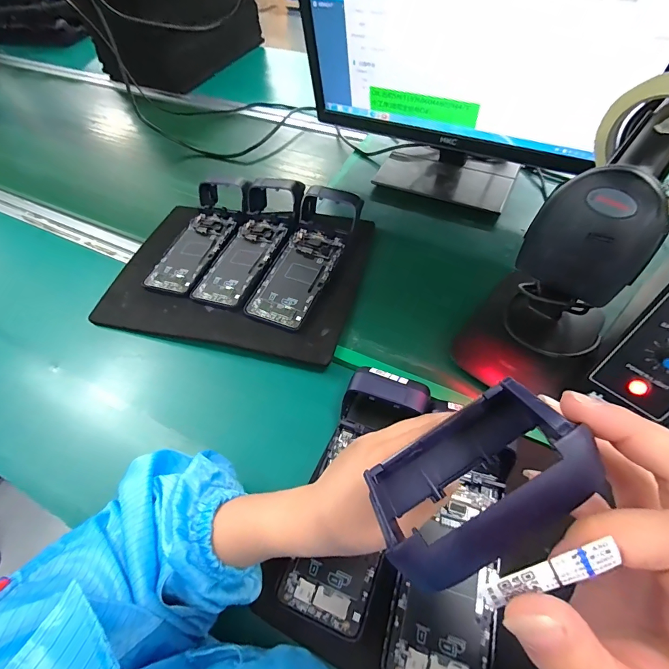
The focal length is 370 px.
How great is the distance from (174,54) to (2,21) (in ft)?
2.049

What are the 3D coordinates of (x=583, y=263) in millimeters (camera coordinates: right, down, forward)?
(161, -46, 241)

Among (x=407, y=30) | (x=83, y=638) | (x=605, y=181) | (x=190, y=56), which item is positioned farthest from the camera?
(x=190, y=56)

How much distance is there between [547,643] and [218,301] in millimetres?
448

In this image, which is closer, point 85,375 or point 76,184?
point 85,375

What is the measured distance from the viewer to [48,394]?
1.109m

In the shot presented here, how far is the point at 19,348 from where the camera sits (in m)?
1.074

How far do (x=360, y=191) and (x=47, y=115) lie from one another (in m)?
1.177

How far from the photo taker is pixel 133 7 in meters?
0.860

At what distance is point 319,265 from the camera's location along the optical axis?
49.4 cm

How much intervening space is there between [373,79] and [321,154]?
9.79 inches

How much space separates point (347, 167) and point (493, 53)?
277mm

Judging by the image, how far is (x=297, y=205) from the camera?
53.3cm

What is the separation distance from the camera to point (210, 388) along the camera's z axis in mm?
1418

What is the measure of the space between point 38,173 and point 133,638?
152.4 centimetres

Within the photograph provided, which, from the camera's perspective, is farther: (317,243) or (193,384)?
(193,384)

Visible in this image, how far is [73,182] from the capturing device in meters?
1.344

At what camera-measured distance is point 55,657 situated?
0.152m

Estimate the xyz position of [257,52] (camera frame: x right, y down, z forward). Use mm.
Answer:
(-218, -797, 1058)

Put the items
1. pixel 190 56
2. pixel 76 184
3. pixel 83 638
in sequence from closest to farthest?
pixel 83 638 → pixel 190 56 → pixel 76 184

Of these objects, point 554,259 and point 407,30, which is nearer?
point 554,259

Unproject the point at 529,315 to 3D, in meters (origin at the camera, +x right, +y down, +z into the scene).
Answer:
(0.225, -0.022, 0.431)

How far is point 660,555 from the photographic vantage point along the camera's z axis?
0.100 meters
